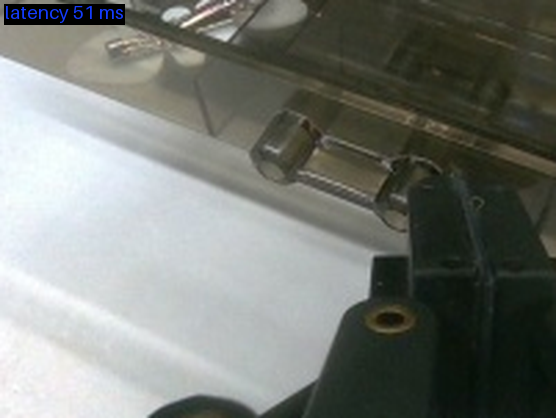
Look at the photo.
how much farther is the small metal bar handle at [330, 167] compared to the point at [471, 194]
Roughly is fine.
around 37 millimeters

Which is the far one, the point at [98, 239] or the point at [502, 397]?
the point at [98, 239]

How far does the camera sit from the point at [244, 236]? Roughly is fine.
around 203 millimeters

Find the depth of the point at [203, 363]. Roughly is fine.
around 180 millimeters

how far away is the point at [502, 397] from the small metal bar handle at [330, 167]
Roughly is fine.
around 67 millimeters

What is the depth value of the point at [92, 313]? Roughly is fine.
around 193 millimeters

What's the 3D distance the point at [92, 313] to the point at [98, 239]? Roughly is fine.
around 26 millimeters

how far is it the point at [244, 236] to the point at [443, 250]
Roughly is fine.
around 127 millimeters

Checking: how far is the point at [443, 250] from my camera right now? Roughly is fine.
around 80 millimeters

